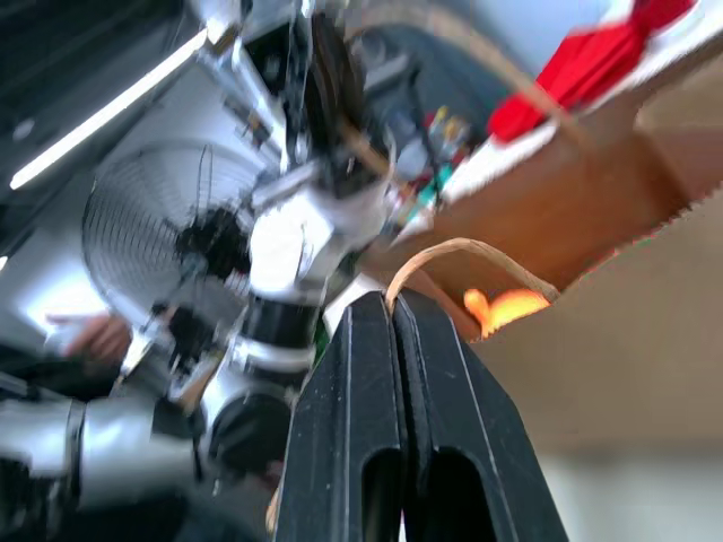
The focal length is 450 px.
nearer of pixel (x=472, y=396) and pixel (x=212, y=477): pixel (x=472, y=396)
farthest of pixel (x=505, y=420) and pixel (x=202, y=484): pixel (x=202, y=484)
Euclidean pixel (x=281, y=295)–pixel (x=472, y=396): 0.239 meters
